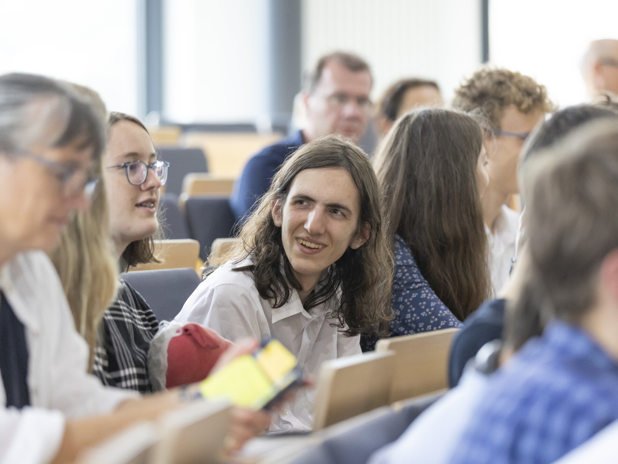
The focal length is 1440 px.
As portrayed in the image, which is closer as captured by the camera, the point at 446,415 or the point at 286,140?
the point at 446,415

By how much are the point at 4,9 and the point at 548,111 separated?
8.40m

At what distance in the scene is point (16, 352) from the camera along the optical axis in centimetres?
243

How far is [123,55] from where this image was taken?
14732 millimetres

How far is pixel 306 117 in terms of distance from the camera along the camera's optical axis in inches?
327

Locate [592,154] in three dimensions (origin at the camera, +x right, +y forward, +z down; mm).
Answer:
(342, 1738, -94)

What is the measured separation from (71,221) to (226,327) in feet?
3.05

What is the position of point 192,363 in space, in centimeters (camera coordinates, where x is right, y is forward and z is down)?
(-24, 303, 28)

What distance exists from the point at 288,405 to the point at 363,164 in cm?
70

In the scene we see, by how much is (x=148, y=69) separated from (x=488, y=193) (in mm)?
9972

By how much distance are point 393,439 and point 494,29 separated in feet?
46.9

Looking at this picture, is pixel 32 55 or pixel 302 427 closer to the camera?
pixel 302 427

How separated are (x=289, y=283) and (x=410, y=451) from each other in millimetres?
2190

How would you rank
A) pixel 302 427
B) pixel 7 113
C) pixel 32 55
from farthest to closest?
pixel 32 55
pixel 302 427
pixel 7 113

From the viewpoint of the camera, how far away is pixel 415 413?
2.34 metres

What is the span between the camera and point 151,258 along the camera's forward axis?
14.1 feet

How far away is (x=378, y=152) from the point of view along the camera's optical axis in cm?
480

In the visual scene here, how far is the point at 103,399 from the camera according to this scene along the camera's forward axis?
2.46 meters

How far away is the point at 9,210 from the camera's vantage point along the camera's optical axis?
2115 millimetres

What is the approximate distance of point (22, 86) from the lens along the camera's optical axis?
2216 mm

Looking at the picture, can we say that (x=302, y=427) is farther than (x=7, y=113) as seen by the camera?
Yes

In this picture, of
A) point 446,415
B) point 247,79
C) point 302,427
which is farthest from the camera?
point 247,79

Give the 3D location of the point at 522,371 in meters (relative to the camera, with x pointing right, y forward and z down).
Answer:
(0.24, 1.65, 0.16)
